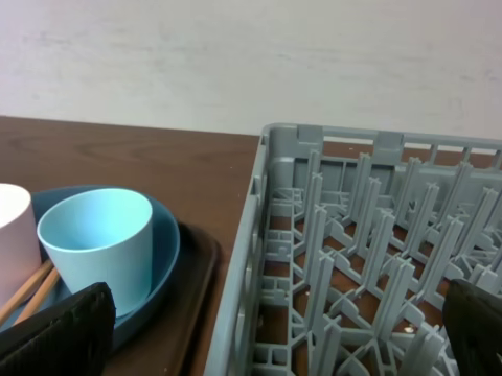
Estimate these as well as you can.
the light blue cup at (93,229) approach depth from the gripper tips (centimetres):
16.6
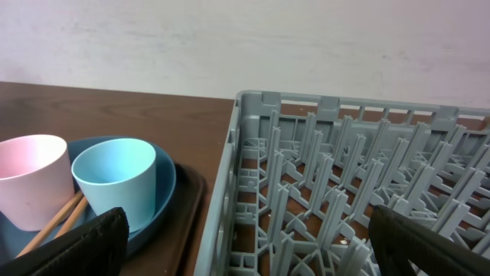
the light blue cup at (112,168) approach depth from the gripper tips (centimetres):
16.6
